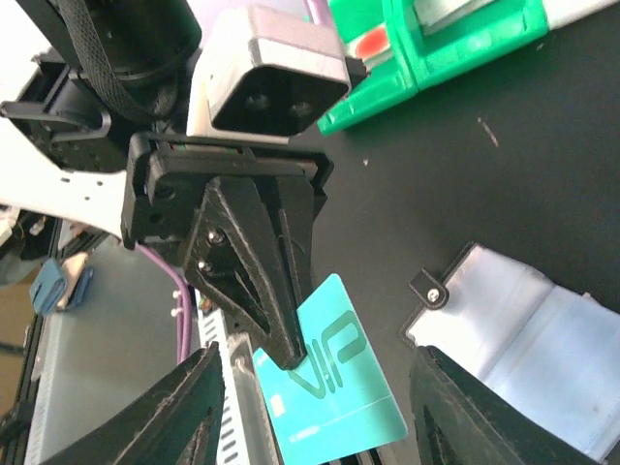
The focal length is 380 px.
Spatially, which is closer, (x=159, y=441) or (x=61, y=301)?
(x=159, y=441)

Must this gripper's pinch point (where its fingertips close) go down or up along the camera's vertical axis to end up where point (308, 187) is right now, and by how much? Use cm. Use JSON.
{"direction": "up", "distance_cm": 5.5}

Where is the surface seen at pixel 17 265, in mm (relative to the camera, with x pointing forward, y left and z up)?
(1188, 913, -102)

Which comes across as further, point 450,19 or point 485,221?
point 450,19

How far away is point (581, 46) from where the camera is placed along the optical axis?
1.107 ft

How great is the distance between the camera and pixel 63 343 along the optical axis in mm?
666

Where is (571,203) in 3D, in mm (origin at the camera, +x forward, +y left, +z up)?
(284, -201, 23)

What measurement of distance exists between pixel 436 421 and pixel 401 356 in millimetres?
237

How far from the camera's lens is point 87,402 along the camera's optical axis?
0.540m

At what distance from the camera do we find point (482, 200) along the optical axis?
0.328 m

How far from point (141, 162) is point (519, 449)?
0.504 ft

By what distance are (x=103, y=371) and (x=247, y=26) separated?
0.583 m

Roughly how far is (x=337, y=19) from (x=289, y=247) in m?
0.455

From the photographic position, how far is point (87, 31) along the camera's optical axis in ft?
0.568

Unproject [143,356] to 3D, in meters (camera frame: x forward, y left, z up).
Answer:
(0.509, 0.219, -0.165)

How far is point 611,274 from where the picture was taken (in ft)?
0.820

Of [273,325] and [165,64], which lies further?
[165,64]

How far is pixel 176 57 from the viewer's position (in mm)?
193

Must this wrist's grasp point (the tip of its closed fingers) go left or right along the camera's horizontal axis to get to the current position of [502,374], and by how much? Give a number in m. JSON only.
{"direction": "right", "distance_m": 0.131}

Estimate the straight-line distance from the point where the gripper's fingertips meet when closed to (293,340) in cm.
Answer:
5.1

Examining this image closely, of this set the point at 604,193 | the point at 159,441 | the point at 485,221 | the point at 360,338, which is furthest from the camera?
the point at 485,221

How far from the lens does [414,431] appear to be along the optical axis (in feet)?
0.908

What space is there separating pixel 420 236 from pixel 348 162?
14.5 cm

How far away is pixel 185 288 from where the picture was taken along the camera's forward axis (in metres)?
0.509

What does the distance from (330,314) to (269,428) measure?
0.265m

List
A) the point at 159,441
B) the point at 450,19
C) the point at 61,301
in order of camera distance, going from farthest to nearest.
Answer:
the point at 61,301, the point at 450,19, the point at 159,441

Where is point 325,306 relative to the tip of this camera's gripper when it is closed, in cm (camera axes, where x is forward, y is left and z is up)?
(3.8, -0.4, 0.8)
